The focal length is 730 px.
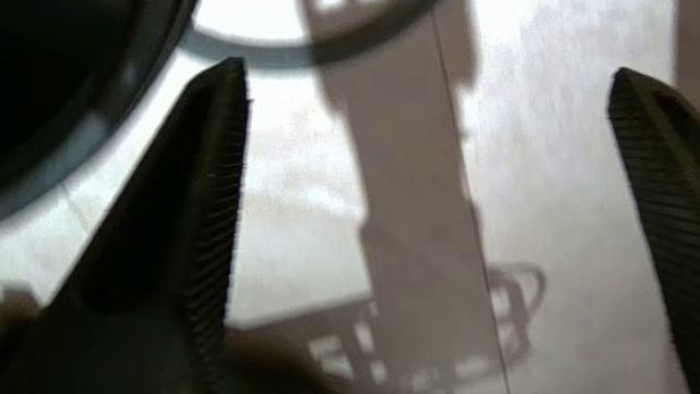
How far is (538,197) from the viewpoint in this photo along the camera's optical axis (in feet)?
2.016

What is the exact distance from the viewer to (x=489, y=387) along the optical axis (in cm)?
78.0

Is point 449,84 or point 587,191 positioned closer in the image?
point 449,84

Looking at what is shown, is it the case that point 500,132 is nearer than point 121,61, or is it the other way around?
point 121,61

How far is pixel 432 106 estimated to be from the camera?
54.2cm

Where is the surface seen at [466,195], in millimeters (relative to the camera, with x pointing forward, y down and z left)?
(606, -2, -97)

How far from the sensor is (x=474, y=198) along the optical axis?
609mm

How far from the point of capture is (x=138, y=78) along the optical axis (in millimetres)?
174

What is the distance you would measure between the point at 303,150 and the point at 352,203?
2.73 inches

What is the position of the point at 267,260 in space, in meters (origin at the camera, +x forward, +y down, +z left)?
(0.629, 0.052, 0.070)

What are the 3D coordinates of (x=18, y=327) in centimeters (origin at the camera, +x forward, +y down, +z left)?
(64.5, 11.0, 28.3)

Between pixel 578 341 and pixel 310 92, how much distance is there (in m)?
0.404

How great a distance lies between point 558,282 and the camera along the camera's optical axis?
27.05 inches

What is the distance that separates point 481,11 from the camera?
49.2 centimetres

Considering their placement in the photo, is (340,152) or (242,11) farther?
(340,152)

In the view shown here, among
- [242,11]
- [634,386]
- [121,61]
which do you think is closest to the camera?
[121,61]

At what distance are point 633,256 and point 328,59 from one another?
14.13 inches

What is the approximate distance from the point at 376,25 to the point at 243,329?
0.326m

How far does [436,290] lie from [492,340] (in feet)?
0.327

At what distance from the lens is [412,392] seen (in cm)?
77.0

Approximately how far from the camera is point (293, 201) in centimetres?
58.9

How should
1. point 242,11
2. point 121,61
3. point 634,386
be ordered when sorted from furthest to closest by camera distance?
1. point 634,386
2. point 242,11
3. point 121,61

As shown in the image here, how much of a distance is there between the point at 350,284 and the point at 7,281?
284mm
